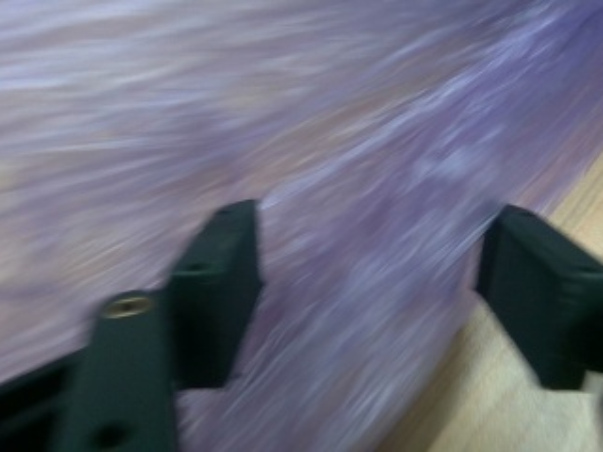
the point at (355, 332) observed depth: 9.9 cm
depth of the point at (421, 55): 15.3 cm
the point at (302, 70) camera range: 15.3 cm
farther from viewpoint the point at (340, 125) vs the point at (326, 253): the point at (340, 125)
camera range to the point at (161, 159): 13.3 cm
Euclidean distance the point at (326, 253) to the point at (340, 125): 5.0 cm
the point at (16, 125) camera depth: 15.0 cm
